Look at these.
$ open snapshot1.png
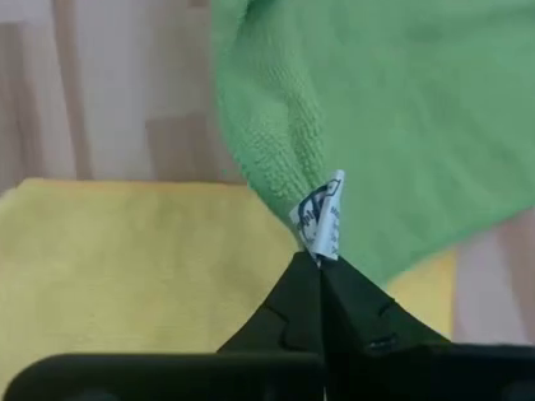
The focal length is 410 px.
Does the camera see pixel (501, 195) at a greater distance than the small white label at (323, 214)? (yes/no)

yes

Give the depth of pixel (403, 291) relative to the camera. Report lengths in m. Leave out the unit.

0.266

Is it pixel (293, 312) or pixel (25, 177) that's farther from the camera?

pixel (25, 177)

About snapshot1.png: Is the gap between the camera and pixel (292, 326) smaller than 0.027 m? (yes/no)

no

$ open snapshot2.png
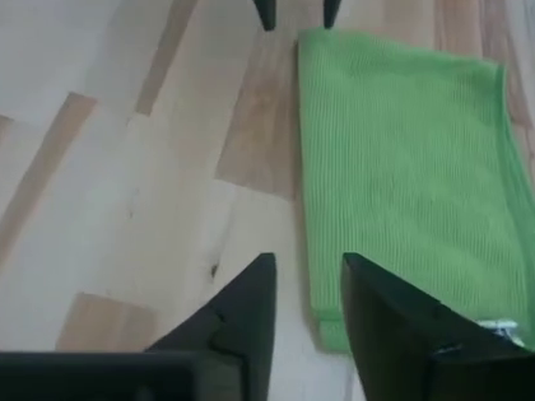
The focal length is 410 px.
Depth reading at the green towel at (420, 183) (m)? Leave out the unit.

0.254

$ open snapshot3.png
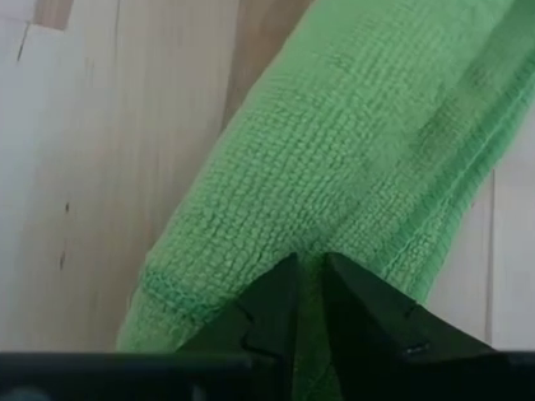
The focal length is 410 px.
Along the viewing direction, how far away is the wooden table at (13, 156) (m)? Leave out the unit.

0.092

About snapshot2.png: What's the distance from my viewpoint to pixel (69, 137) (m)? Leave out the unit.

0.210

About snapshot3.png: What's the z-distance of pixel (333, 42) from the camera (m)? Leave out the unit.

0.100

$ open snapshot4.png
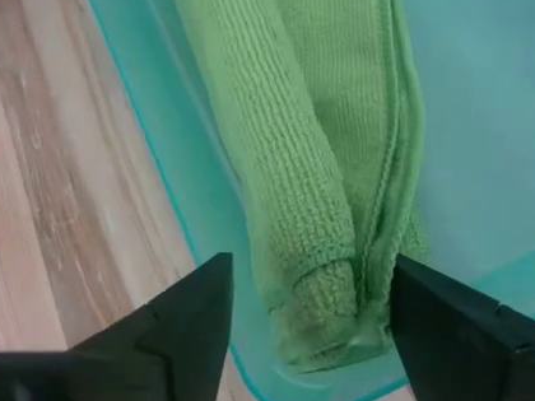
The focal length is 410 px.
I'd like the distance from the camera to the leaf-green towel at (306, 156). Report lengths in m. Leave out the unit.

0.112

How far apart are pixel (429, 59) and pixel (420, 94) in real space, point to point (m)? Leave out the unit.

0.017

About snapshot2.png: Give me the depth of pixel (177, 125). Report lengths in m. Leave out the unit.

0.229

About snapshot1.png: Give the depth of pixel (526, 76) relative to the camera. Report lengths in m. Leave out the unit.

0.315

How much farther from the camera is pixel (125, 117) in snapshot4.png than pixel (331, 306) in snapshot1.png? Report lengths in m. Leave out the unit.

0.122

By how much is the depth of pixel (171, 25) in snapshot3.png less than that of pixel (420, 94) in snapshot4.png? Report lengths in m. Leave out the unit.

0.068

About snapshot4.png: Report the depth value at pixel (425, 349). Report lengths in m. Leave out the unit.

0.081

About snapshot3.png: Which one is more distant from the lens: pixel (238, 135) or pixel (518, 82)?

pixel (518, 82)

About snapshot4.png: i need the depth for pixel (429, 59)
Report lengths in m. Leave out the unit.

0.174

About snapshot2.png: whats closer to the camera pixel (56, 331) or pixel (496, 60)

pixel (56, 331)

